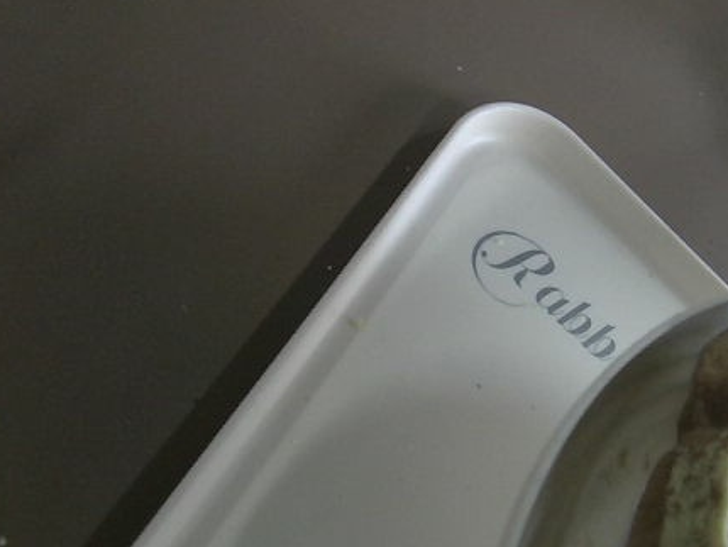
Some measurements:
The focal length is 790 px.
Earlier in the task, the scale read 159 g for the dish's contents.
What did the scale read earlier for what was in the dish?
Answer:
159 g
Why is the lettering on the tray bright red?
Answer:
It isn't red; it's dark grey-blue.
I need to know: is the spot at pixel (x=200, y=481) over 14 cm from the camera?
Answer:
yes
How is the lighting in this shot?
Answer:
It's rather dim, with a soft shadow along one side of the tray.
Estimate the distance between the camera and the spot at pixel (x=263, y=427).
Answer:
approximately 19.0 cm
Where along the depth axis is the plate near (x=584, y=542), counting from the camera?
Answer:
approximately 16.8 cm
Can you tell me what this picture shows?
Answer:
A pale tray with rounded corners and fancy lettering sits on a dark surface, with part of a round dish holding something brownish and pale at the right edge.
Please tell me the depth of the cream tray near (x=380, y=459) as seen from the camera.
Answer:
approximately 20.4 cm
